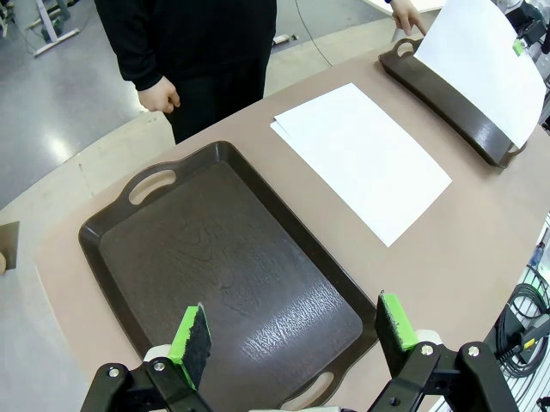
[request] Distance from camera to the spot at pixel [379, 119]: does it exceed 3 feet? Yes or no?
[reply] no
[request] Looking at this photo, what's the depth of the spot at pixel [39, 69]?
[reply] about 6.0 feet
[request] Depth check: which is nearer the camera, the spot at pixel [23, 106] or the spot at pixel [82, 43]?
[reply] the spot at pixel [23, 106]
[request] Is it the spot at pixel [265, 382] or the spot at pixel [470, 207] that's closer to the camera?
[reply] the spot at pixel [265, 382]
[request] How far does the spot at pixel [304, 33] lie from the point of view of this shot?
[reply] about 6.7 feet
